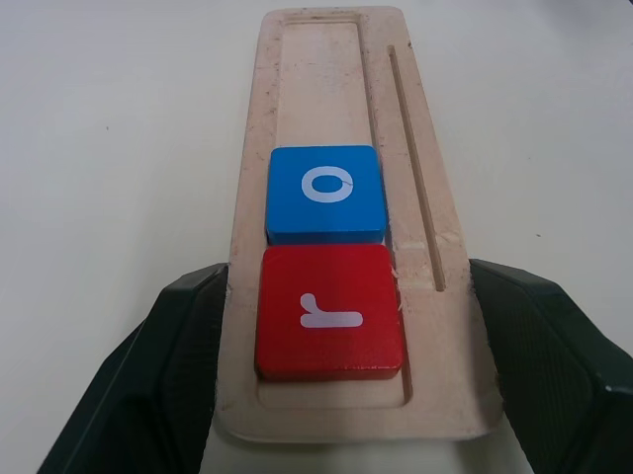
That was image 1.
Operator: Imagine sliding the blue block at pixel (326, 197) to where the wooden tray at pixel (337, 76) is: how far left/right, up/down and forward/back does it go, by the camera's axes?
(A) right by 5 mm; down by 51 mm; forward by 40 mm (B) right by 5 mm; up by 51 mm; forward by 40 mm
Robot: (B) right by 5 mm; up by 51 mm; forward by 40 mm
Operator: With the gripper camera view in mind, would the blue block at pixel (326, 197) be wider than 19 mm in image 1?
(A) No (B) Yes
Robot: (B) Yes
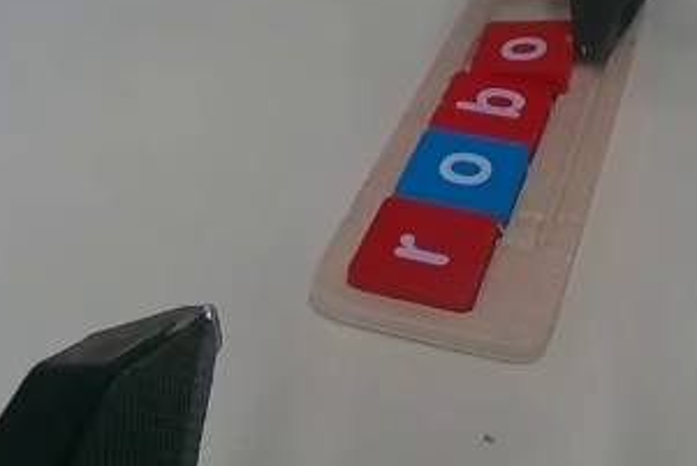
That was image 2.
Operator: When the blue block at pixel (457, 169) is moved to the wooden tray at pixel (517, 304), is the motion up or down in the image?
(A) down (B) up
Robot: (A) down
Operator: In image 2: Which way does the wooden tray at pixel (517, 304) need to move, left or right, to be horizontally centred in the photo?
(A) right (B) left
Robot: (B) left
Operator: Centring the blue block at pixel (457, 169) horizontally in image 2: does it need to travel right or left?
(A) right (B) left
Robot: (B) left
